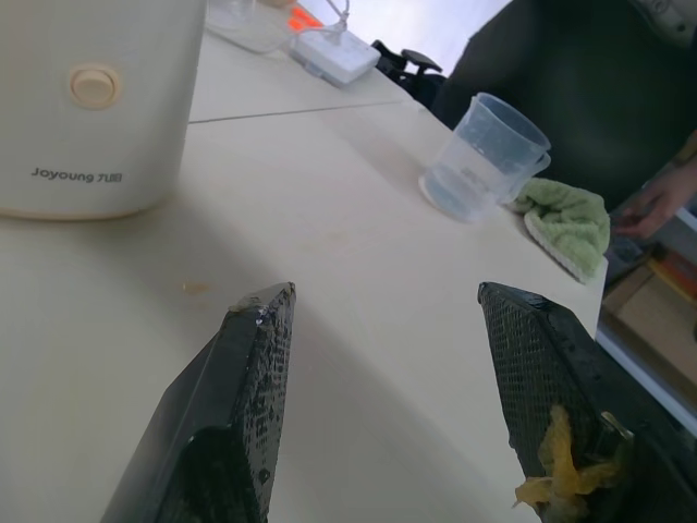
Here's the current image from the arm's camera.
Distance, the spot at <29, 160> to the spot at <106, 50>? Measure in centimetres. No need to be exact. about 6 cm
The spot at <29, 160> and the spot at <283, 19>: which one is nearer to the camera? the spot at <29, 160>
Find the depth of the spot at <302, 99>. Measure in centimetres. No need to be exact. about 47 cm
Where along the depth axis is the spot at <273, 123>, counting from the camera? Measure in centimetres. No need to be exact. about 40 cm
Given the spot at <106, 50> and the spot at <474, 107>, return the one closer to the camera. the spot at <106, 50>
From the camera, how far is the spot at <511, 404>? Measure in centimetres. No need to be exact. about 9 cm
